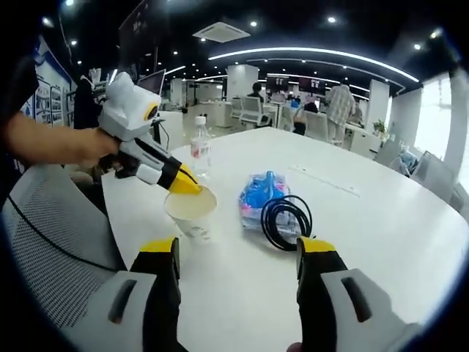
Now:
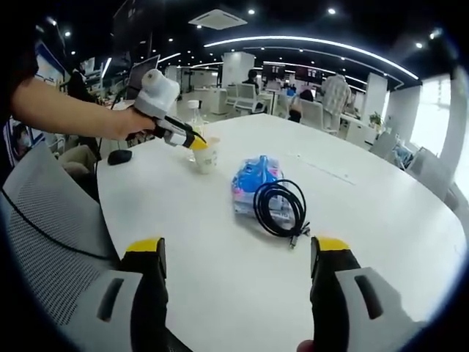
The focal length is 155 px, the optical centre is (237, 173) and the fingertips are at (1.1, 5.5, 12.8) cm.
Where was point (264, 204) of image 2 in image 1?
[271, 220]
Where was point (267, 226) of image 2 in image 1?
[274, 241]
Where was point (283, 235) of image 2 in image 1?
[289, 249]
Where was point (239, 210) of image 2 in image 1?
[247, 226]
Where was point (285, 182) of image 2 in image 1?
[291, 198]
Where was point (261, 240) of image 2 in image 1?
[268, 254]
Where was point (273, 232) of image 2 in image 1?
[280, 247]
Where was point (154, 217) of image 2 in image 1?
[162, 230]
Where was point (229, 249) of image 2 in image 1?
[237, 263]
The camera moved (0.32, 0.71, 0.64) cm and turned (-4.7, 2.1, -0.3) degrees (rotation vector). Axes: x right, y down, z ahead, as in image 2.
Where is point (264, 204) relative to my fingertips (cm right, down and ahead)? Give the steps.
Match in image 1: (271, 220)
Lens distortion: small
With the camera's turn undone = (271, 220) rotated by (4.7, -2.1, 0.3) degrees = (264, 206)
Shift in y = 206 − 204 = 2 px, too small to triangulate
Estimated depth ≈ 25.5 cm
Right of the camera ≈ 4.5 cm
Down from the camera ≈ 5.3 cm
Offset = (right, down, depth) − fingertips = (4.5, 5.3, 25.5) − (1.1, 5.5, 12.8) = (3.4, -0.2, 12.7) cm
Between the fingers? no
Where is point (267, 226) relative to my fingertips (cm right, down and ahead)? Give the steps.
Match in image 1: (274, 241)
Lens distortion: small
With the camera's turn undone = (274, 241) rotated by (4.7, -2.1, 0.3) degrees = (267, 226)
Shift in x = 267 − 267 = 0 px, too small to triangulate
Estimated depth ≈ 24.6 cm
Right of the camera ≈ 5.1 cm
Down from the camera ≈ 9.0 cm
Offset = (right, down, depth) − fingertips = (5.1, 9.0, 24.6) − (1.1, 5.5, 12.8) = (4.0, 3.5, 11.8) cm
Between the fingers? no
